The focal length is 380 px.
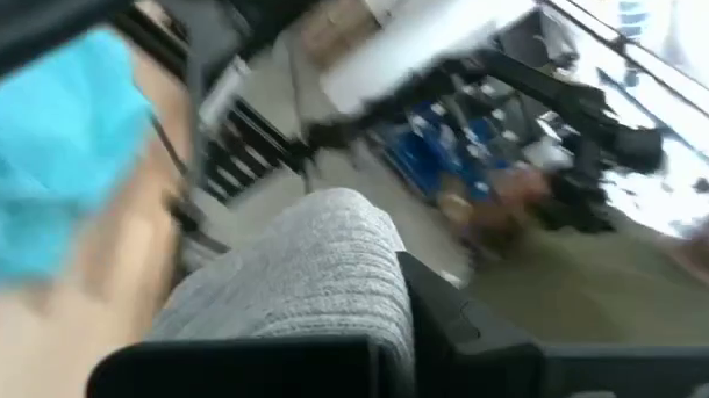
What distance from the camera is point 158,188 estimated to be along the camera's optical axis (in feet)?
1.63

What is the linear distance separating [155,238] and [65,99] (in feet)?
0.56

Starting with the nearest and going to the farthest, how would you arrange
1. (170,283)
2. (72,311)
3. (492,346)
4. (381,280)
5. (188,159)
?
(492,346) < (381,280) < (72,311) < (170,283) < (188,159)

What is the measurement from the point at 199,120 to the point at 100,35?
0.565 ft

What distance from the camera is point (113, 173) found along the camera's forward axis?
36.7cm

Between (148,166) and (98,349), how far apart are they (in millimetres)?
250

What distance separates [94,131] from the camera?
374 mm

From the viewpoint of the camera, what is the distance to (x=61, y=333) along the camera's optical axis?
314 millimetres

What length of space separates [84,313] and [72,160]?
13.8 centimetres

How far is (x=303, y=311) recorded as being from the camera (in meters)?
0.07

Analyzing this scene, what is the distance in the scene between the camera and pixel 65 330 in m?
0.32

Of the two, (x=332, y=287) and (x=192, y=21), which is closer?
(x=332, y=287)

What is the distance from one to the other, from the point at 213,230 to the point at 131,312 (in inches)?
7.19

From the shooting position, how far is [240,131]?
2.613 ft

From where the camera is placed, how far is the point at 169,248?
0.46m

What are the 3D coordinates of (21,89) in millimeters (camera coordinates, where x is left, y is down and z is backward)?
(288, -94, -328)

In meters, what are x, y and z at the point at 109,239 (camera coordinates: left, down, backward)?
(0.259, 0.043, -0.398)

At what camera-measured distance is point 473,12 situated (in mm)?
3798

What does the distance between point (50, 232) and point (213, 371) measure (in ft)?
1.10

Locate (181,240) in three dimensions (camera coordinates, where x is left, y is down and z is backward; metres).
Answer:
(0.222, 0.054, -0.484)

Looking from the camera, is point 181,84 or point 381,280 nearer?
point 381,280

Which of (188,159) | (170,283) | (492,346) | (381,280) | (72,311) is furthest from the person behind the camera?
(188,159)

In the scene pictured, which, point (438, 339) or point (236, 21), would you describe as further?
point (236, 21)
